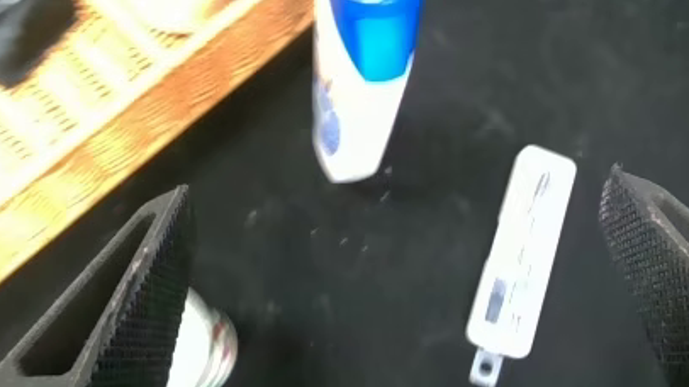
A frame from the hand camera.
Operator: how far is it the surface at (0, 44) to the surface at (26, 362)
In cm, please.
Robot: 30.8 cm
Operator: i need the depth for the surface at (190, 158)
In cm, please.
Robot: 33.6 cm
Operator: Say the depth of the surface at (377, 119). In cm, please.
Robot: 24.9 cm
